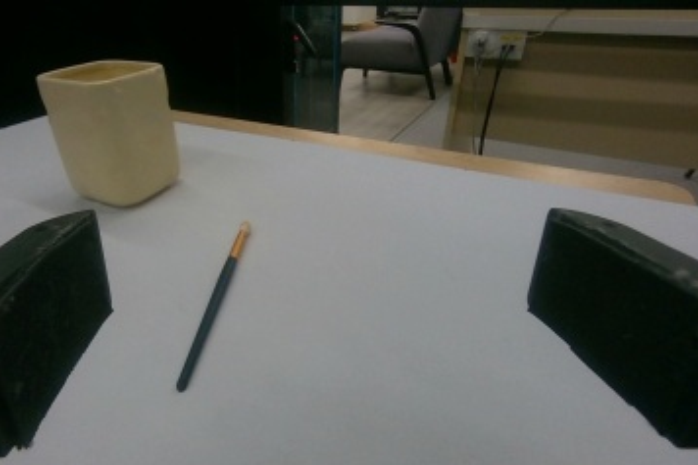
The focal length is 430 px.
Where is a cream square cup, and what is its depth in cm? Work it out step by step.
Position in the image: (108, 128)
Edge pixels: (57, 145), (173, 122)
Apparent span = √((173 − 57)² + (145 − 122)²) = 118 px
Physical span ≈ 10.0 cm
Distance from the camera = focal length × physical span / apparent span = 430 × 10.0 / 118 = 36.4 cm
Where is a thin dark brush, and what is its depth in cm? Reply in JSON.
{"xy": [212, 301], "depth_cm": 26.4}
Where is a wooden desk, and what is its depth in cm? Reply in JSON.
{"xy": [579, 89], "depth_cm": 131.4}
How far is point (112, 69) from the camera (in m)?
0.402
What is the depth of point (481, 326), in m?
0.241
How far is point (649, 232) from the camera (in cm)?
31.1
